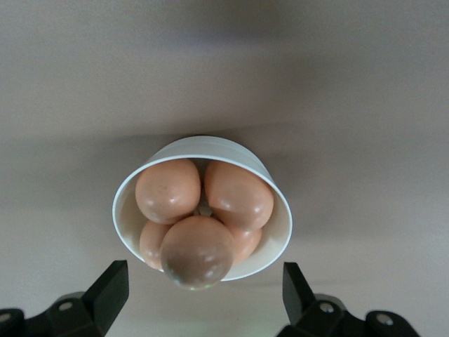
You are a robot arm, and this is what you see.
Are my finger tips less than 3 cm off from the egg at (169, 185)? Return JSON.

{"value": false}

